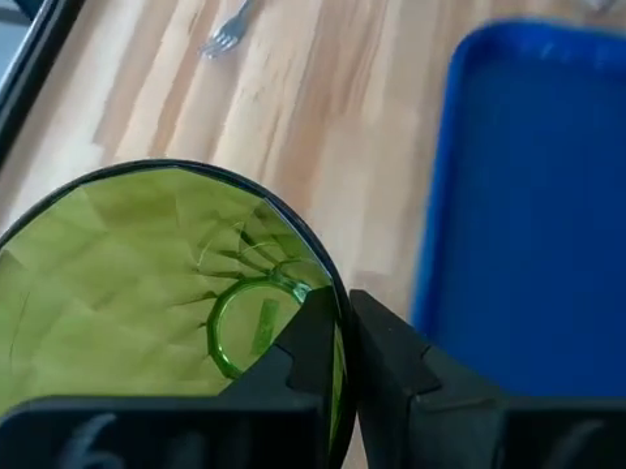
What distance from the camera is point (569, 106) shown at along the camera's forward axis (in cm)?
38.2

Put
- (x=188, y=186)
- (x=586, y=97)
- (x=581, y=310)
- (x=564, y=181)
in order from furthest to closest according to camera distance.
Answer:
(x=586, y=97) → (x=564, y=181) → (x=581, y=310) → (x=188, y=186)

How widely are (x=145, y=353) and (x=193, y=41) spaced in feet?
1.23

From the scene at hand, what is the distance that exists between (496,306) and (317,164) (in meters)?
0.18

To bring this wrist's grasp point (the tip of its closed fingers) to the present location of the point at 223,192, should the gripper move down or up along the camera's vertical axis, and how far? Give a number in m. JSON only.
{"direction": "up", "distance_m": 0.032}

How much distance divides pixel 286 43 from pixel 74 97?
207 mm

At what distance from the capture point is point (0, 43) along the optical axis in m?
1.52

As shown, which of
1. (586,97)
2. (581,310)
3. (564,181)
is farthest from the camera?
(586,97)

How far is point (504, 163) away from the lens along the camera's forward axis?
364 millimetres

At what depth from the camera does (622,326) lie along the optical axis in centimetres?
31.5

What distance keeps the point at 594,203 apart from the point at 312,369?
0.37 meters

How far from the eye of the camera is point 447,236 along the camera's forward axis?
0.34 metres

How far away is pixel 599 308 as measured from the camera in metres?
0.32

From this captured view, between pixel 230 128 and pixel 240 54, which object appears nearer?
pixel 230 128

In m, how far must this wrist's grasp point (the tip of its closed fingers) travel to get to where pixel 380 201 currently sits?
0.25

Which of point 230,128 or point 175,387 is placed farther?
point 230,128

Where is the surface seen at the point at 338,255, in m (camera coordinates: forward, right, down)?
(0.338, 0.020, 0.017)

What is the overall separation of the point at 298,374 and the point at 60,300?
0.09 metres

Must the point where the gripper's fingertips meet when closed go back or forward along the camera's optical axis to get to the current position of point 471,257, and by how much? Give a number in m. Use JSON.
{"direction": "forward", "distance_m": 0.226}

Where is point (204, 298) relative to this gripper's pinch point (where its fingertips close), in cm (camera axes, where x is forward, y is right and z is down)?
(2.2, -4.2, 0.0)

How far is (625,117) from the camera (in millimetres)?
378

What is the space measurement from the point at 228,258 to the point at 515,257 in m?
0.28

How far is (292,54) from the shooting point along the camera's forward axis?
0.41 metres

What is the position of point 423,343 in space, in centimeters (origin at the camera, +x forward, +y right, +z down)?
(7.6, 2.0, 1.9)

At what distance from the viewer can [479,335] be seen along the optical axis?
315mm

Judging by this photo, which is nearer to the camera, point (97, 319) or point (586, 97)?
point (97, 319)

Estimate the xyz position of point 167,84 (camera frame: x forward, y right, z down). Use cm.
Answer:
(39.7, -13.8, -14.3)
